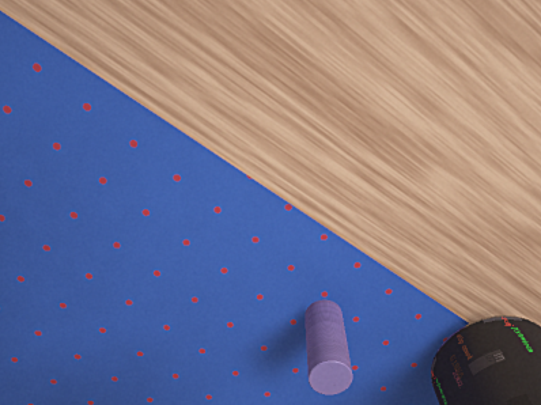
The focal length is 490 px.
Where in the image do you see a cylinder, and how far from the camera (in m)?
(326,348), 0.205 m

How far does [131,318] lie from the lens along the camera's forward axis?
0.805 ft

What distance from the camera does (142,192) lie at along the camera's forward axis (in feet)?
0.715

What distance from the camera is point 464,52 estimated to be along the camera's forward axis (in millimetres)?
189

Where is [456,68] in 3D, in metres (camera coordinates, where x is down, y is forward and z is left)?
(-0.054, 0.191, -0.075)

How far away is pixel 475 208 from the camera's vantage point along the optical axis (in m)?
0.215

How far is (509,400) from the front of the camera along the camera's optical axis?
19.1cm

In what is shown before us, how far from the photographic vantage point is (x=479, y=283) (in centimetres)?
23.1

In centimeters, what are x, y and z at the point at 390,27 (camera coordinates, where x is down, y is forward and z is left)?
(-6.7, 18.6, -4.7)

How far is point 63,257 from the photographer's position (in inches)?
9.14

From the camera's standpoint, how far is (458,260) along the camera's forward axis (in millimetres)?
226
